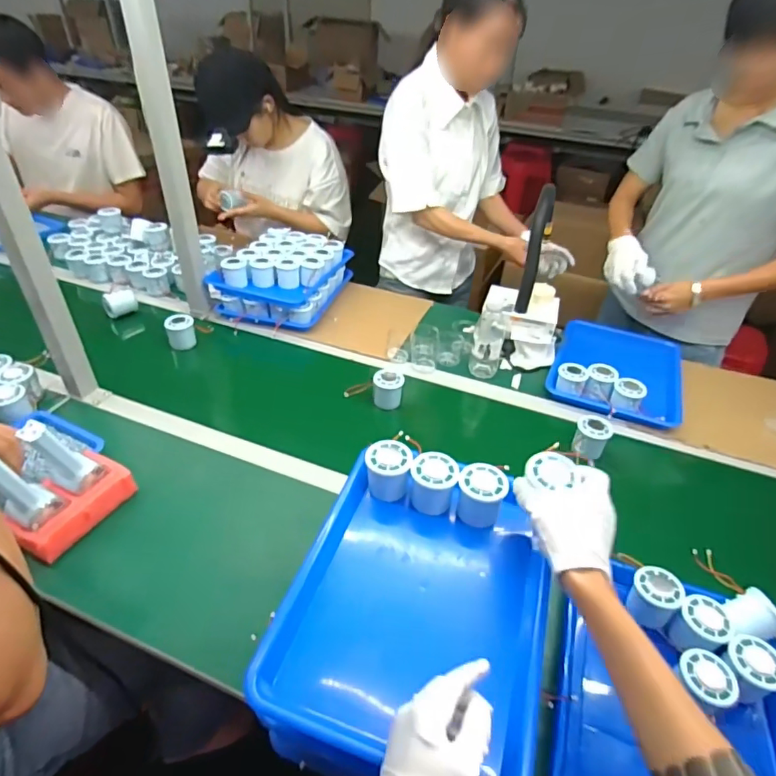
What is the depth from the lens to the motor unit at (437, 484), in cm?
61.1
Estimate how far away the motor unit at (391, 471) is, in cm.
61.9
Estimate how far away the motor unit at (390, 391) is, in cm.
97.4
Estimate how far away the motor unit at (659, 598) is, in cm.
63.2
